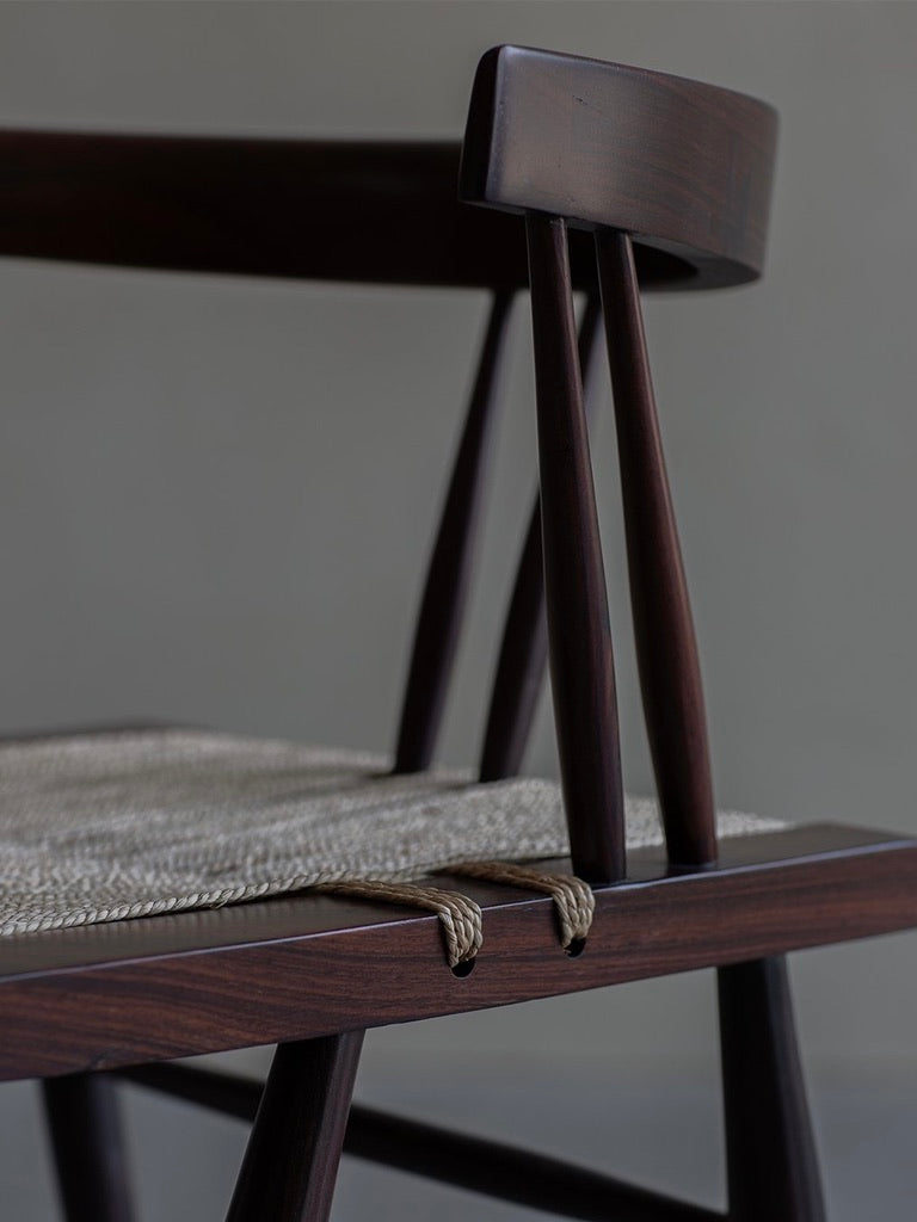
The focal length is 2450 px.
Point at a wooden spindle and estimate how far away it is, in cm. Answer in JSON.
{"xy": [574, 571], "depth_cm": 96.0}
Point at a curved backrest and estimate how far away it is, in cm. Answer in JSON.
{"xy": [717, 236], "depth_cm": 104.1}
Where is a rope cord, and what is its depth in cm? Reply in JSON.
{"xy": [429, 900], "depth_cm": 90.9}
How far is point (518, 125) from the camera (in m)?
0.918
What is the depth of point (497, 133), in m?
0.911
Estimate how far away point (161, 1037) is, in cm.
83.4
